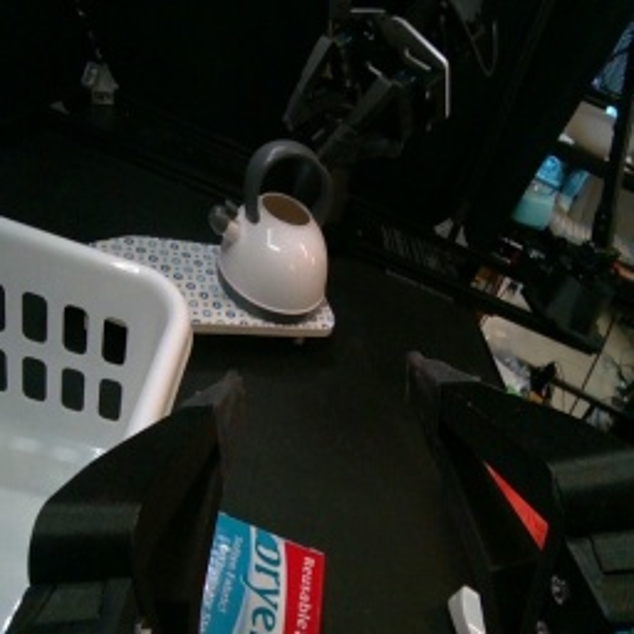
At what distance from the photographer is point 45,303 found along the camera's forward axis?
0.240 m

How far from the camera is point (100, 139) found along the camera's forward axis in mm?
612

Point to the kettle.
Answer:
(278,248)

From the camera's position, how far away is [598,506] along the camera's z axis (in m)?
0.060
